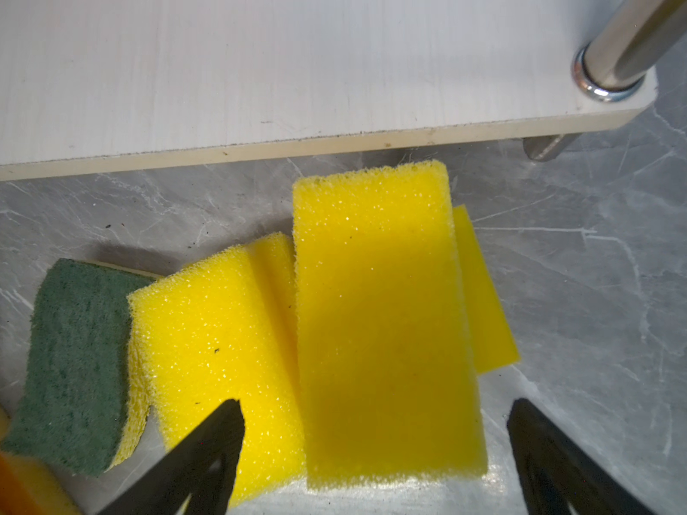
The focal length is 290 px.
Operator: Turned upside down by a half turn, would the image show the green sponge at (76, 428) in its left half? Format: JSON
Robot: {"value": "no"}
Operator: From this camera angle, which side of the coarse yellow rectangular foam sponge at (385, 355) should you search to find the green sponge at (76, 428): left or right? Format: JSON
Robot: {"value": "left"}
Operator: If the two were slid sideways, each keeping its distance from the camera, until they overlapped in the picture, which of the green sponge at (76, 428) or the coarse yellow rectangular foam sponge at (385, 355) would be partly hidden? Format: JSON
Robot: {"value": "the green sponge"}
Operator: Which statement about distance from the camera is false: the green sponge at (76, 428) is nearer or the coarse yellow rectangular foam sponge at (385, 355) is nearer? Format: JSON
Robot: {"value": "the green sponge is nearer"}
